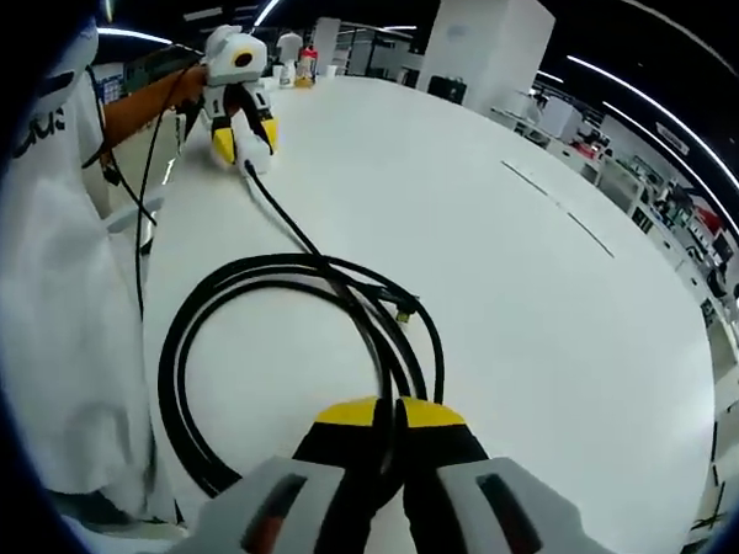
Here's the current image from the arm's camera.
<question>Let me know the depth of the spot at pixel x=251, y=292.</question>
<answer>159 mm</answer>
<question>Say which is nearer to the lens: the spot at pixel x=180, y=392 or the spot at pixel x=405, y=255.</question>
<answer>the spot at pixel x=180, y=392</answer>
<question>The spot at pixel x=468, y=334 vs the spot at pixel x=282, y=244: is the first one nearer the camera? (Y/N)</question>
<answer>Y</answer>
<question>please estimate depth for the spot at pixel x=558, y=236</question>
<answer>285 mm</answer>
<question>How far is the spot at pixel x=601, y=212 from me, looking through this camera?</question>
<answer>458 mm</answer>
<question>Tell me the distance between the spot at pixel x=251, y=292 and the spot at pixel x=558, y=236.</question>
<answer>364 mm</answer>
